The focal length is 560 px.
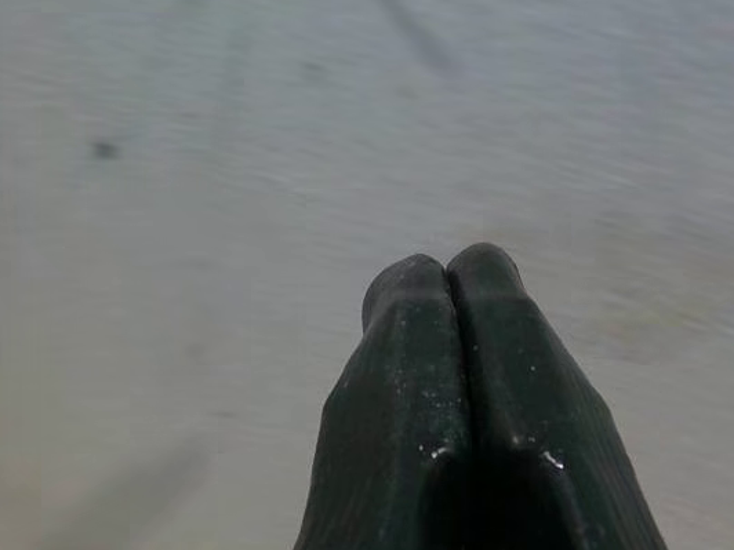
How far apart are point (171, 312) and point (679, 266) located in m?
0.18

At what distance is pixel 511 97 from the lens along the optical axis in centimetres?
14.3

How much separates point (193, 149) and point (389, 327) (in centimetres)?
14.8

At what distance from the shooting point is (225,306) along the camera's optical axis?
0.21m

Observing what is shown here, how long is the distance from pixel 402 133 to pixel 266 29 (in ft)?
0.17

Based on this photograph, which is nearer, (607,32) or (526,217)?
(607,32)

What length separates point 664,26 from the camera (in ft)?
0.40

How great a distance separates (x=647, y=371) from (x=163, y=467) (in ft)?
0.70

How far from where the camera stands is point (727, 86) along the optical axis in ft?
0.40

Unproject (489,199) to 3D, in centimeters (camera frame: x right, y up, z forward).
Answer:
(3.5, 2.1, 15.6)

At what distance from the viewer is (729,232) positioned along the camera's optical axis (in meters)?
0.13

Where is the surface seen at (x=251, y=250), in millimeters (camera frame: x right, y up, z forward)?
(-40, 9, 200)

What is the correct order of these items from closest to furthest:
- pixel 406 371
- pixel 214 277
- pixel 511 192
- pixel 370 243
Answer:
1. pixel 406 371
2. pixel 511 192
3. pixel 370 243
4. pixel 214 277

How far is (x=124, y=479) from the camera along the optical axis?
280 millimetres

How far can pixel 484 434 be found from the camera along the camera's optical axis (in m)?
0.06

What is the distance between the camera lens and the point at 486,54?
0.14 m

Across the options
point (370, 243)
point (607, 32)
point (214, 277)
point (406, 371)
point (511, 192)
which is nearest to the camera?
point (406, 371)

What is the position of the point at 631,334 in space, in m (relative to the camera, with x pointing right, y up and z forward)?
(0.073, -0.016, 0.152)

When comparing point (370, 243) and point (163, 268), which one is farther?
point (163, 268)

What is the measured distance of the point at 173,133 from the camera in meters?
0.20

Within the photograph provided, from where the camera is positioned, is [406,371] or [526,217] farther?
[526,217]

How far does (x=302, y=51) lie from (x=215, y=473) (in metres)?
0.18
